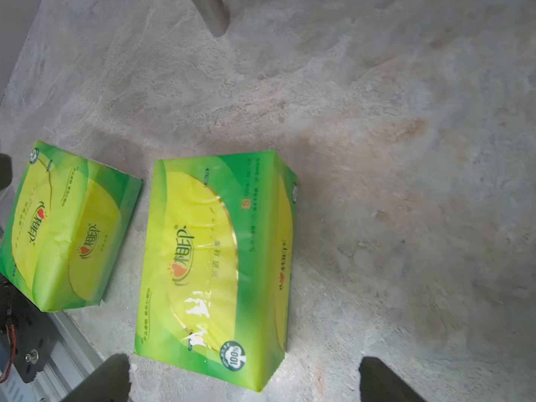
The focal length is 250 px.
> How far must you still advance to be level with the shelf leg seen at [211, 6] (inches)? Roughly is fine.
Around 9 inches forward.
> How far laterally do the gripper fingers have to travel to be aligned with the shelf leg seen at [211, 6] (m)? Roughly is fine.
About 0.03 metres left, I think.
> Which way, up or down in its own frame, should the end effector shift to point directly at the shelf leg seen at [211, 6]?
Go up.
